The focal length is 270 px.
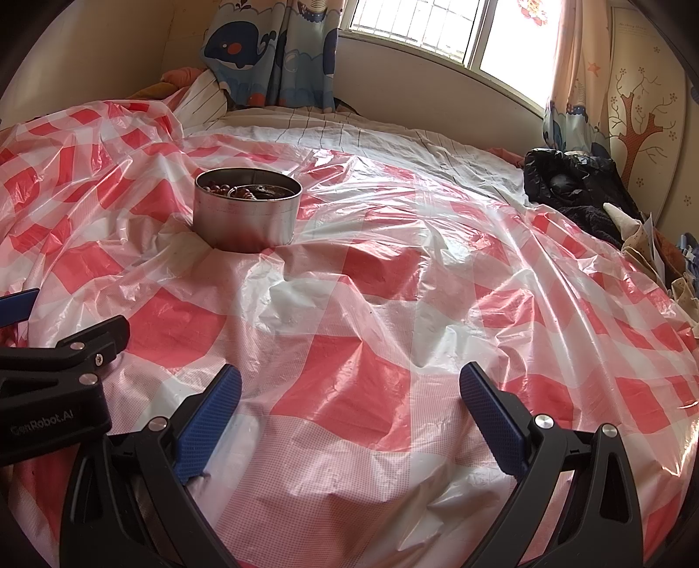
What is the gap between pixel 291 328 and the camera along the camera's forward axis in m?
0.147

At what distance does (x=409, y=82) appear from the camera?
33.57 inches

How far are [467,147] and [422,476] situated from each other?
3.512ft

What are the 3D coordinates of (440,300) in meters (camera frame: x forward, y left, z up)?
(0.186, -0.064, -0.006)

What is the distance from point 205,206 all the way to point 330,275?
11.2cm

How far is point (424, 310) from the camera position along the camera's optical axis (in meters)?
0.175

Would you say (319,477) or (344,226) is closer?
(319,477)

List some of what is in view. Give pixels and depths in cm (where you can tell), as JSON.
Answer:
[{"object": "window", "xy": [419, 25]}, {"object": "red-and-white checked plastic sheet", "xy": [392, 306], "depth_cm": 17.4}, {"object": "round metal tin", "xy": [247, 210], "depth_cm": 18.0}]

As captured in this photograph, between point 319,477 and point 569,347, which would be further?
point 569,347

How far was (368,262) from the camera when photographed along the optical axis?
0.201m

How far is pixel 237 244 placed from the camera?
0.191 meters

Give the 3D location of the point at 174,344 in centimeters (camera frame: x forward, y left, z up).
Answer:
(11.9, 9.3, -2.7)

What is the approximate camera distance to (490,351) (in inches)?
5.96

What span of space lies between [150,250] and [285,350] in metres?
0.139

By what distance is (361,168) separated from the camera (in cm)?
40.5

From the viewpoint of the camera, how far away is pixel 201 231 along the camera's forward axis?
18.8 cm

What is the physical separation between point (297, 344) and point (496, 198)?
0.615 metres

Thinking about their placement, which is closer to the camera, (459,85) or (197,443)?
(197,443)
